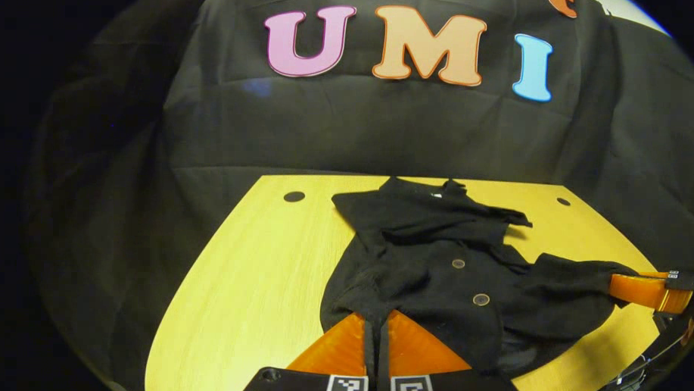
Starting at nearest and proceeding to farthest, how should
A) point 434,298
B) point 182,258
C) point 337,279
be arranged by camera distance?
point 434,298, point 337,279, point 182,258

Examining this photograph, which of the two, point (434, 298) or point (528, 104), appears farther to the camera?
point (528, 104)

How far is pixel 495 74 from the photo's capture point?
1.806 ft

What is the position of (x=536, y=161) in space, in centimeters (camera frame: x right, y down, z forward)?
(65.4, -15.2, 64.0)

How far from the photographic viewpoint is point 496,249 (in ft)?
1.008

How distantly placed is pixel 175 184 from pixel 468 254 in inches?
36.48

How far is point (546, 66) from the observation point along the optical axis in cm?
46.6

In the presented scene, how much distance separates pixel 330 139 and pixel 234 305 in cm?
60.9

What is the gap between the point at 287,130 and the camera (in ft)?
2.430

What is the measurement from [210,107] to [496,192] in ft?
3.114

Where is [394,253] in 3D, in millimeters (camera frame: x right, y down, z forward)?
(69, 97, 337)

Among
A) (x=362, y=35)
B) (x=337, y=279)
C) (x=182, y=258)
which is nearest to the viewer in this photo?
(x=337, y=279)

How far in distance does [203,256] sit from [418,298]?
345 mm

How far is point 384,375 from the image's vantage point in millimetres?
70

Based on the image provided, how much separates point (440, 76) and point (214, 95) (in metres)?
0.735

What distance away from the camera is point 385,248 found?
0.342m

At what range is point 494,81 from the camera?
0.562 m

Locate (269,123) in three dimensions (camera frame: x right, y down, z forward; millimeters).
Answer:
(-259, -266, 731)

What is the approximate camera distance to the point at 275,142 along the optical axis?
2.480 feet

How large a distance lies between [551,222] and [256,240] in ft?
2.030

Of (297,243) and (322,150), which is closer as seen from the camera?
(297,243)

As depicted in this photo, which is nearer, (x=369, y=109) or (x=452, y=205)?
(x=452, y=205)

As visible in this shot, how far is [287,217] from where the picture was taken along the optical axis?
1.483ft
